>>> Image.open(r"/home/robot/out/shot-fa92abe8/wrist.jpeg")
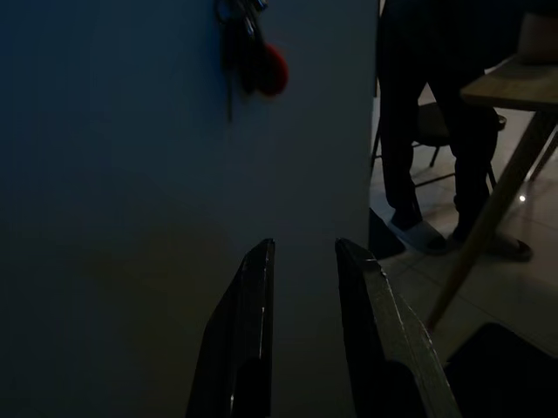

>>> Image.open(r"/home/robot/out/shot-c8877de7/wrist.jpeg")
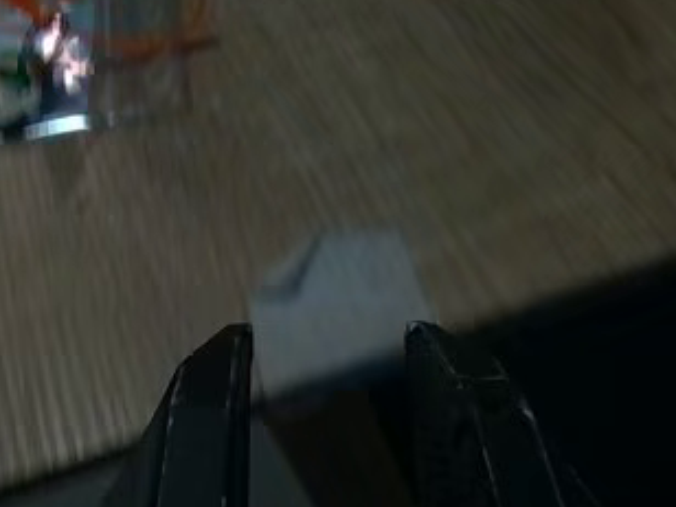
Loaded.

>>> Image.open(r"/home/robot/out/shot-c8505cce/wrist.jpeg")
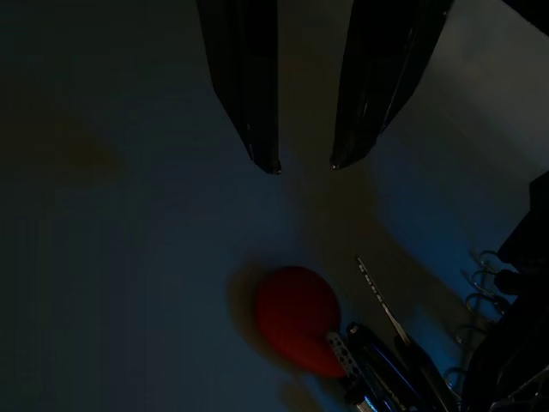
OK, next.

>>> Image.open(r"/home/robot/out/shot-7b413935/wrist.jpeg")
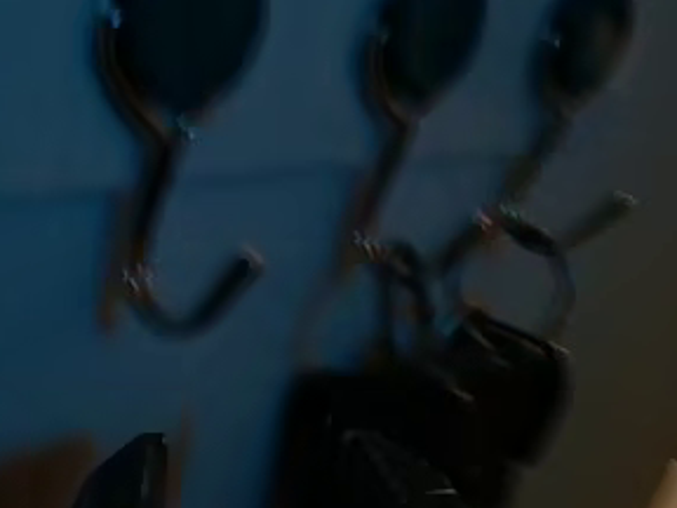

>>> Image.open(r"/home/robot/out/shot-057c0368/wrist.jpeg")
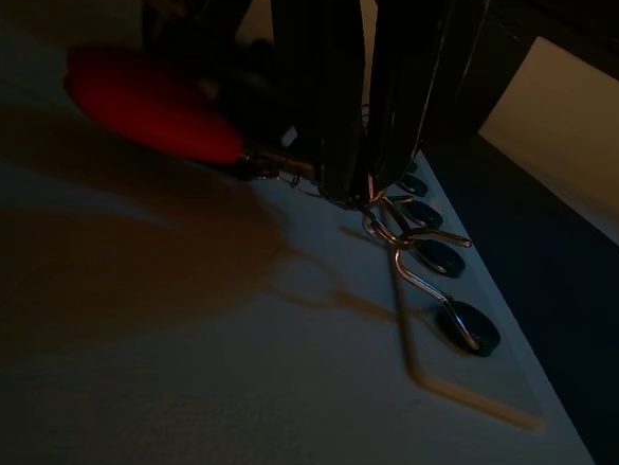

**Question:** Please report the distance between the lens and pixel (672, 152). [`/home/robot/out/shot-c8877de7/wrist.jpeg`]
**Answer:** 18.3 centimeters.

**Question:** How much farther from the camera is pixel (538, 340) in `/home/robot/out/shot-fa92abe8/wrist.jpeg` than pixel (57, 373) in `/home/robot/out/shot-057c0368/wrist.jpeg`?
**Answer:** 82.7 centimeters.

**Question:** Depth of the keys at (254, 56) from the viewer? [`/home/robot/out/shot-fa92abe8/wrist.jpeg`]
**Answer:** 24.1 centimeters.

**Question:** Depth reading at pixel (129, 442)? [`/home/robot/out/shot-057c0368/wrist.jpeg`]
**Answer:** 9.5 centimeters.

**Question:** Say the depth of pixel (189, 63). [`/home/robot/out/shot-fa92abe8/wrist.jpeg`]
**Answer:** 23.8 centimeters.

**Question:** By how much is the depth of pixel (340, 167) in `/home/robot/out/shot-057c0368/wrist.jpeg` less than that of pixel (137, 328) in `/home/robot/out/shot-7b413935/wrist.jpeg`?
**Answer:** 2.3 centimeters.

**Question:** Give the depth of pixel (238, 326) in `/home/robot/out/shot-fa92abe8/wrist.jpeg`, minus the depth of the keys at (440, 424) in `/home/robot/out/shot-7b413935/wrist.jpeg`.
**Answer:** -7.5 centimeters.

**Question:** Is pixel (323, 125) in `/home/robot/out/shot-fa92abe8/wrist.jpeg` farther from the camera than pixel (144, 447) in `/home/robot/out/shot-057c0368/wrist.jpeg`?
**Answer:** Yes.

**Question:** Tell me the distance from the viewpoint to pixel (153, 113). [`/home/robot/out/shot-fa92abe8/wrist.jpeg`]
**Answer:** 24.0 centimeters.

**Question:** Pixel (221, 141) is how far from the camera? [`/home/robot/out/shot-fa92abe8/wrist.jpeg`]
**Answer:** 27.9 centimeters.

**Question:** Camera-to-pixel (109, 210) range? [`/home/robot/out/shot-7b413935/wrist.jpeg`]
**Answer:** 10.5 centimeters.

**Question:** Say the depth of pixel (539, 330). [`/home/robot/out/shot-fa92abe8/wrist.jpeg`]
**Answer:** 94.8 centimeters.

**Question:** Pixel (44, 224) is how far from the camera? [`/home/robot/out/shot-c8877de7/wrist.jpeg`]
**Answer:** 18.5 centimeters.

